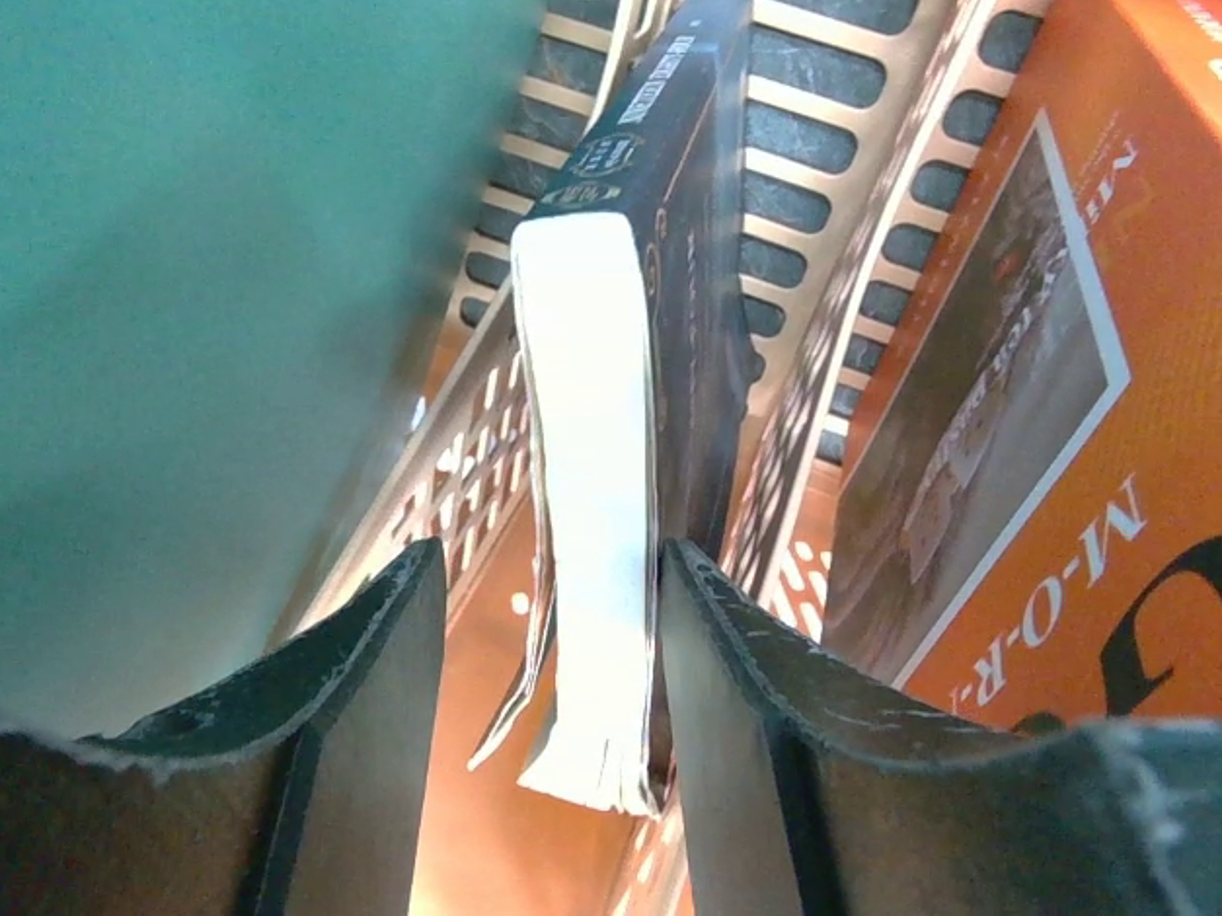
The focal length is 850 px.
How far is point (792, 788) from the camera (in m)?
0.07
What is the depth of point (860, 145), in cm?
28.7
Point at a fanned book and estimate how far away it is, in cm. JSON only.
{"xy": [634, 342], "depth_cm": 11.9}
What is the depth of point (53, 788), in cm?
3.9
